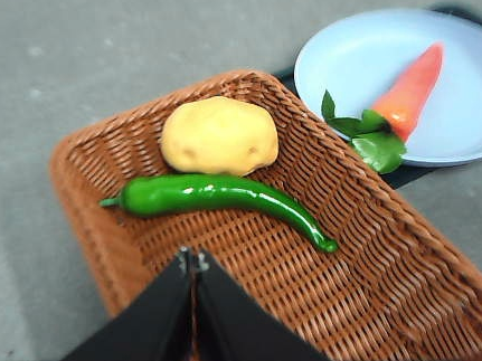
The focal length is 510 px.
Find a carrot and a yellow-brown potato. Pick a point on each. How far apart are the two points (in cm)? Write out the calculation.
Carrot: at (399, 106), depth ≈ 41.7 cm
Yellow-brown potato: at (213, 135), depth ≈ 36.5 cm
Offset in the image plane ≈ 15.7 cm
Depth offset = 41.7 − 36.5 = 5.2 cm
Distance = √(offset in the image plane² + depth offset²) = √(15.7² + 5.2²) = 16.5 cm
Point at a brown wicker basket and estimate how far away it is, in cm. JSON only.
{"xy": [399, 296], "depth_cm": 32.2}
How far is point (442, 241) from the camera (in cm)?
30.4
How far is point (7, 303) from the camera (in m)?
0.37
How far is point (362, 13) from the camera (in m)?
0.52
